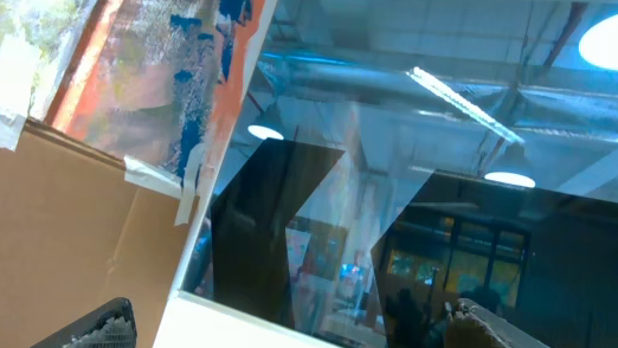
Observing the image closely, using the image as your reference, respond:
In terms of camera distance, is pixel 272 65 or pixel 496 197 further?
pixel 272 65

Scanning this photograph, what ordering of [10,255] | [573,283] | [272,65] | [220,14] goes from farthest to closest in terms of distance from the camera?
[272,65], [220,14], [573,283], [10,255]

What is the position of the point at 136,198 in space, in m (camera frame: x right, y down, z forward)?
(-0.326, 0.046, 0.709)

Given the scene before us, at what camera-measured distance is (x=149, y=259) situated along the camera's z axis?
0.77 meters

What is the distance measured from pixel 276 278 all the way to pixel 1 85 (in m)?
0.61

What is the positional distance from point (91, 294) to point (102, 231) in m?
0.11

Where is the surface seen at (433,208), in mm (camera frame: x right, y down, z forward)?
(262, 74, 824)

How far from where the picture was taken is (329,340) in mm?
793

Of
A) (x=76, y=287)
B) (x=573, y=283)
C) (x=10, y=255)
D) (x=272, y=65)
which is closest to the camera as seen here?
(x=10, y=255)

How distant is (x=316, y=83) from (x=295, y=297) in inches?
20.50

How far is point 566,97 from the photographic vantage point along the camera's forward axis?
0.85m

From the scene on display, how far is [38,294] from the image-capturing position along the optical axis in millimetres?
545

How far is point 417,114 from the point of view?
896 millimetres

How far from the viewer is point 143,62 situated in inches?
26.46

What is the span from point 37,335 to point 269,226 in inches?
19.10

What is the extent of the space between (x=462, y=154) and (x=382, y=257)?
0.28 metres

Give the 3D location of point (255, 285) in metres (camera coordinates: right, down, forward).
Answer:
(-0.123, 0.254, 0.861)

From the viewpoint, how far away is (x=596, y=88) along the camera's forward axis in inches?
33.21

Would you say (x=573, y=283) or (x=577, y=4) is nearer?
(x=573, y=283)

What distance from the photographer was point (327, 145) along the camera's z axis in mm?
920

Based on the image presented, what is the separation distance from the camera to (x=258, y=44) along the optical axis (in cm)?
104.5

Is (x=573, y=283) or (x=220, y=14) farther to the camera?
(x=220, y=14)

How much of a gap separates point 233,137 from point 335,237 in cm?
36.7
